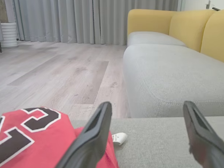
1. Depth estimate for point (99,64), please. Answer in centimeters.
Depth: 215.8 centimeters.
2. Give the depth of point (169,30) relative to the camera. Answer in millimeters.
2538 millimeters or so.
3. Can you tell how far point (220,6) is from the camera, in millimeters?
Depth: 1702 millimeters.
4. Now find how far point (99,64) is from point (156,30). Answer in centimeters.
Straight line: 109.0 centimeters.
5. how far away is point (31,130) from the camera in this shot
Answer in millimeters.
Roughly 223 millimeters from the viewpoint.
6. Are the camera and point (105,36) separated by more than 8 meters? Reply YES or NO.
NO.
